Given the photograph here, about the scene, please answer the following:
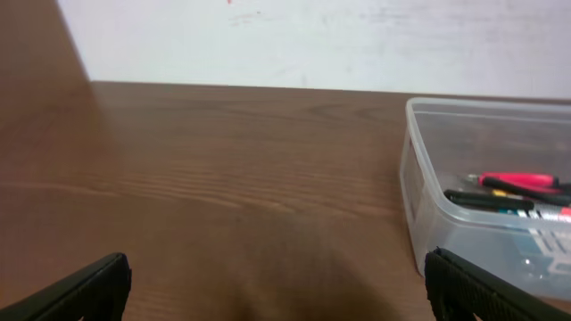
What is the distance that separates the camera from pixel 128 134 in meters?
0.477

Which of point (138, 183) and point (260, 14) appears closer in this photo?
point (138, 183)

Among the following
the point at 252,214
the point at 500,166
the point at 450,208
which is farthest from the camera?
the point at 500,166

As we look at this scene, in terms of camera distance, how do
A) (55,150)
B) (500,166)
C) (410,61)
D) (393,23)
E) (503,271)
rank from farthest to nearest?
(410,61), (393,23), (55,150), (500,166), (503,271)

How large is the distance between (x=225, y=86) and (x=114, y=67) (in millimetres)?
259

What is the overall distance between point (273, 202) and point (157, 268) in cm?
13.9

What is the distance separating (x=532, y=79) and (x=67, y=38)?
3.074 feet

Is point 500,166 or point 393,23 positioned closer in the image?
point 500,166

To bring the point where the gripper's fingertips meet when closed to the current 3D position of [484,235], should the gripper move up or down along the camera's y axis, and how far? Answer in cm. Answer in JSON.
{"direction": "down", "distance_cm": 2.2}

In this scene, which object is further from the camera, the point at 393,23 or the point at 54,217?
the point at 393,23

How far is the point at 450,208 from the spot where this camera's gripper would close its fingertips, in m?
0.165

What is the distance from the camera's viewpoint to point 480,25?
50.7cm

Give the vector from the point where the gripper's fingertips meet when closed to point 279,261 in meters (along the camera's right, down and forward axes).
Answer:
(-0.007, 0.064, 0.185)

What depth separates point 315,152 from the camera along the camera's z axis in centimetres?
42.7

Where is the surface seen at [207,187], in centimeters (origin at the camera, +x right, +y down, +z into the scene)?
(-10.2, 3.4, 36.8)

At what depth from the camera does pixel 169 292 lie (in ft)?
0.840

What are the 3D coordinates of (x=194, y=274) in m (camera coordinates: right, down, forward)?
(-0.088, 0.106, 0.271)

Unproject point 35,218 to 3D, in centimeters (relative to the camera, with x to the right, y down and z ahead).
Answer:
(-29.1, 6.5, 33.0)

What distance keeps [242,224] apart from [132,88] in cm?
48.1

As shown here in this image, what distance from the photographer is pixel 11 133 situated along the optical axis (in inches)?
19.09

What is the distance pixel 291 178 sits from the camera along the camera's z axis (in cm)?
38.1

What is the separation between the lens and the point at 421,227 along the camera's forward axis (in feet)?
0.845

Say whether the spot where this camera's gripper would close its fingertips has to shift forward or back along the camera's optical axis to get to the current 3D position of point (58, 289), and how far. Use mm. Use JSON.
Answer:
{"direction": "back", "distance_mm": 28}

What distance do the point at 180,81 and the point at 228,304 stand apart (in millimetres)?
534

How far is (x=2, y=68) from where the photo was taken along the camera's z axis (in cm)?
48.3

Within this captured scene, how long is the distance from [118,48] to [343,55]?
0.478 metres

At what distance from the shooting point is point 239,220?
323 millimetres
